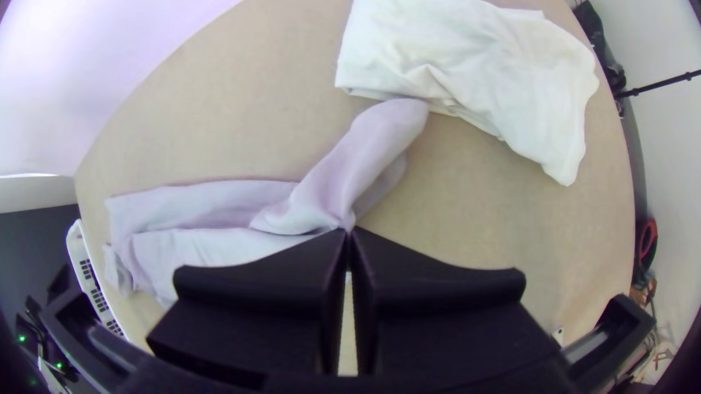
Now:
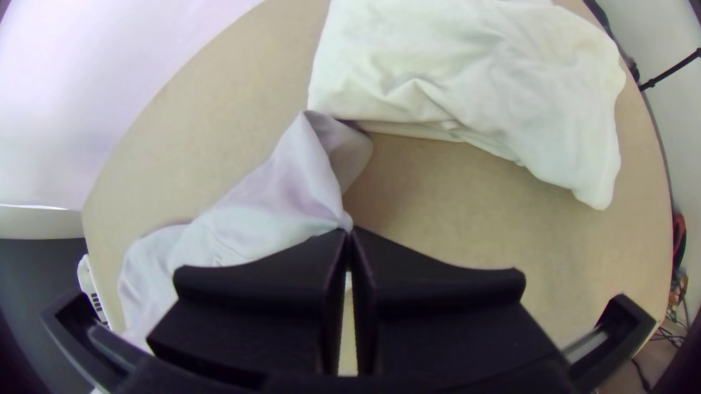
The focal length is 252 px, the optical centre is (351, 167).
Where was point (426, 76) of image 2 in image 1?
[435, 63]
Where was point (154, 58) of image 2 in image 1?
[165, 20]
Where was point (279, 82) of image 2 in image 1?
[304, 51]
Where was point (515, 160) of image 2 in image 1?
[497, 135]
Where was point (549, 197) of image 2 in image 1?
[522, 168]
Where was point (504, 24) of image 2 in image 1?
[501, 29]
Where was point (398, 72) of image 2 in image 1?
[414, 57]
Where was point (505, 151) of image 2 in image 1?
[490, 127]
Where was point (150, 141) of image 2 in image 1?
[162, 99]
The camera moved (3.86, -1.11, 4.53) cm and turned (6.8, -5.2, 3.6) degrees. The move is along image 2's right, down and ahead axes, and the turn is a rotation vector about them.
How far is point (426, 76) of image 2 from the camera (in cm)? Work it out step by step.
In image 1: (435, 63)
Lens distortion: too large to triangulate
Estimated depth: about 17.2 cm
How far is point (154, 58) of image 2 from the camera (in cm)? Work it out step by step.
In image 1: (165, 20)
Lens distortion: too large to triangulate
Estimated depth: about 34.3 cm
